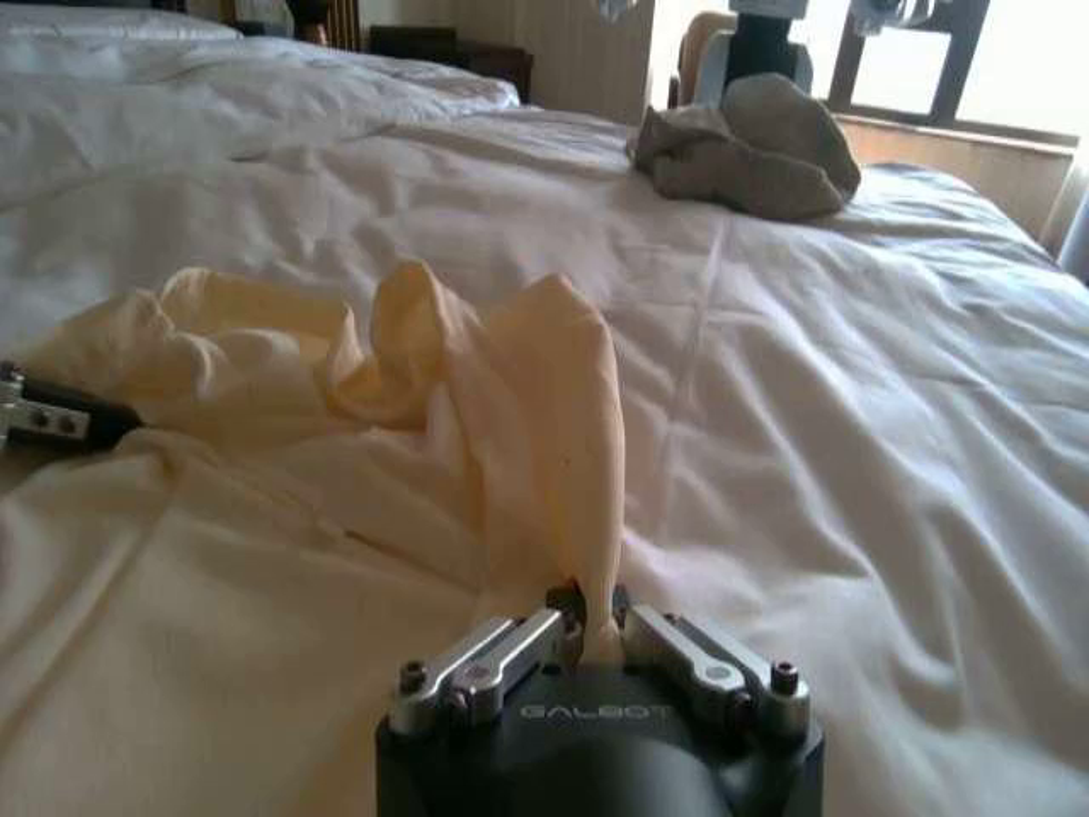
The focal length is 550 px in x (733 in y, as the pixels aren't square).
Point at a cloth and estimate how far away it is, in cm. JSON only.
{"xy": [739, 171], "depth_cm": 76.3}
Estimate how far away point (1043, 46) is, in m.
3.29
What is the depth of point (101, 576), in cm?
20.2
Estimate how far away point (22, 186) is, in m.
0.53
